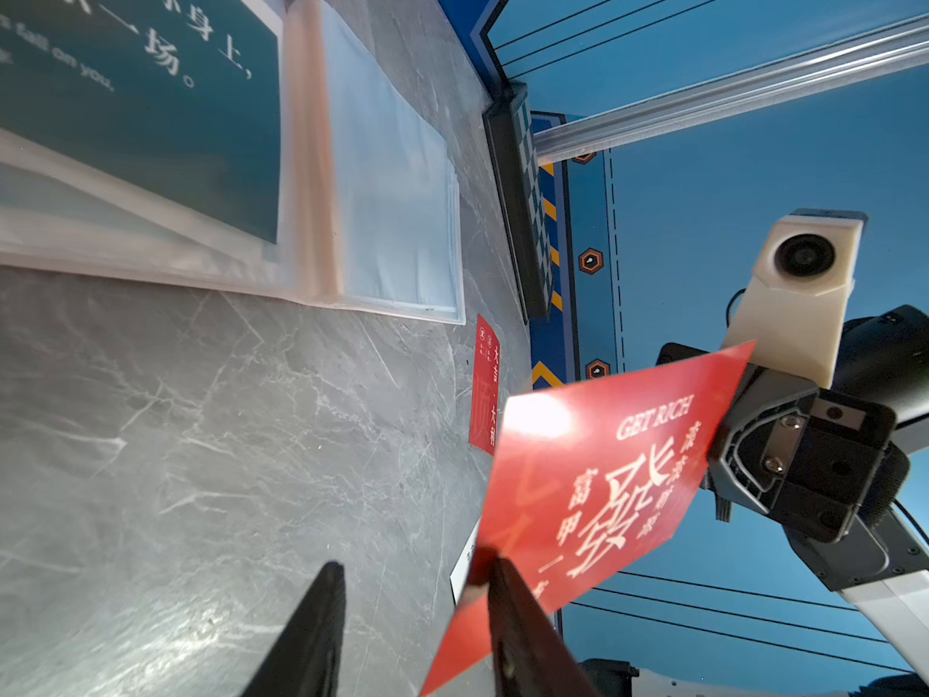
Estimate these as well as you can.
**how much do we shift the wrist sideways to center the fingers on the red card @ (487, 350)
Round it. Use a full sentence.**
To be in line with the red card @ (487, 350), the fingertips should slide 3 inches right.

**Need depth of the red card @ (487, 350) from the camera. Round it. Use a full sentence.**
The camera sees the red card @ (487, 350) at a depth of 19 inches.

